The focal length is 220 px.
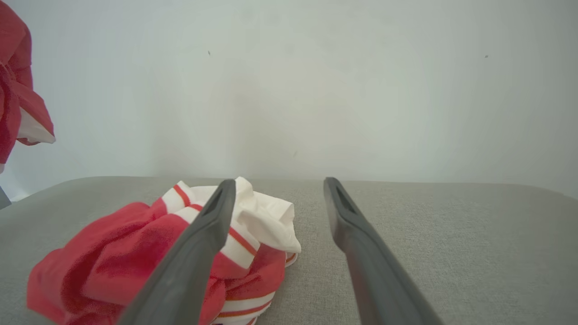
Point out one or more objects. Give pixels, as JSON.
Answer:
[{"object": "hanging garment", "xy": [14, 104]}]

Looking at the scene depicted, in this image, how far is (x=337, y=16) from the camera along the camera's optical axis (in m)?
0.436

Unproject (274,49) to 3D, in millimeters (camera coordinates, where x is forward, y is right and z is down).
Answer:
(481, -36, -286)

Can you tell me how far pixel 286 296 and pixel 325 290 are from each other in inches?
1.41

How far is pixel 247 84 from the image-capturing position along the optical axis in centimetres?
52.1

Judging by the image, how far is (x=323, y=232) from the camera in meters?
0.266

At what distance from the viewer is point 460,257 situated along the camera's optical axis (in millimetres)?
221

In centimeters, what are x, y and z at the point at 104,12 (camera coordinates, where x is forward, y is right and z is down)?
(51.2, -46.0, -41.3)

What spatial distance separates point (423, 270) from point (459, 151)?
16.03 inches

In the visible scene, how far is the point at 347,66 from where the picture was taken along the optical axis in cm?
46.8

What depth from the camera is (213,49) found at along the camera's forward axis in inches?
19.79

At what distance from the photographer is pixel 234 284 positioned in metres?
0.148

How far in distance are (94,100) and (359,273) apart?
85.0 centimetres

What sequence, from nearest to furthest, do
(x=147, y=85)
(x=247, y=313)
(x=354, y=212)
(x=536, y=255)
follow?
(x=354, y=212)
(x=247, y=313)
(x=536, y=255)
(x=147, y=85)

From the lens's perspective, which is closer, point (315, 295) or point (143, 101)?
point (315, 295)

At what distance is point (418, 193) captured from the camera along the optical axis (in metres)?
0.346

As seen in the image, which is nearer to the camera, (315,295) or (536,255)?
(315,295)

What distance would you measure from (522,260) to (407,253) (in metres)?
0.113
